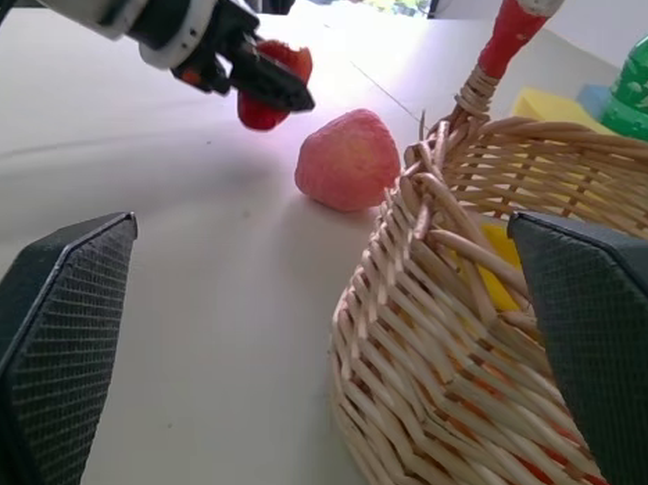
Give the 3D distance separating point x=72, y=391 and point x=461, y=136. Report lengths in centimetres. Just the number.
Answer: 20.8
Depth to point x=106, y=157, please. Report lengths in centimetres. Just the number.
Answer: 35.0
camera to point x=72, y=391 distance pls
Report lengths in centimetres. Just the number.
Answer: 7.0
